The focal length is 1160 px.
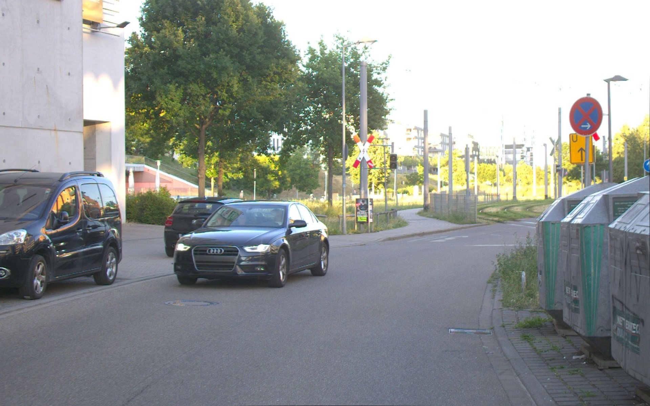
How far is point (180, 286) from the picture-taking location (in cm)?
1833

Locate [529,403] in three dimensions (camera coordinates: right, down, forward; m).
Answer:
(1.51, 1.49, 8.49)

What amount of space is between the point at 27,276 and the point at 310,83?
36978 millimetres

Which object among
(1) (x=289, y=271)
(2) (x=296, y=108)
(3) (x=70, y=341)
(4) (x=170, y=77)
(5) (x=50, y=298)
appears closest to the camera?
(3) (x=70, y=341)

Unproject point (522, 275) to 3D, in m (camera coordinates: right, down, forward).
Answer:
(3.05, 1.16, 17.77)

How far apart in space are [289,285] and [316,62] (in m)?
45.0

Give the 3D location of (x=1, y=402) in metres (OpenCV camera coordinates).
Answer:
(-2.28, 1.43, 8.24)

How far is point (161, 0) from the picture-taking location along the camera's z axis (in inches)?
1950

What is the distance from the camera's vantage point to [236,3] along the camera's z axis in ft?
160

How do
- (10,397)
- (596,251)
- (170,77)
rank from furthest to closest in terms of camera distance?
1. (170,77)
2. (596,251)
3. (10,397)

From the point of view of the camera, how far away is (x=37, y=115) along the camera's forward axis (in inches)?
991

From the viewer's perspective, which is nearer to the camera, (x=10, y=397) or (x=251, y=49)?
(x=10, y=397)

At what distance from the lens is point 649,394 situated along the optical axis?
8.32 meters

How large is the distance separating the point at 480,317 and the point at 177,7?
36559mm

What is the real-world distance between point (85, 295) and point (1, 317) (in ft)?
9.38

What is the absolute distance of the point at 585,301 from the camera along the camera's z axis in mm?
10335

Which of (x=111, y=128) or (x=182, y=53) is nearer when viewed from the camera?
(x=111, y=128)

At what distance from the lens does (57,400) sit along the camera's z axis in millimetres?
8465

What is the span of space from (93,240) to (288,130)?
44401 millimetres

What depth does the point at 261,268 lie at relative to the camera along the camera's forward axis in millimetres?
18680

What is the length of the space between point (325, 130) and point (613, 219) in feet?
172

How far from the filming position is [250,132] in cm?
5226
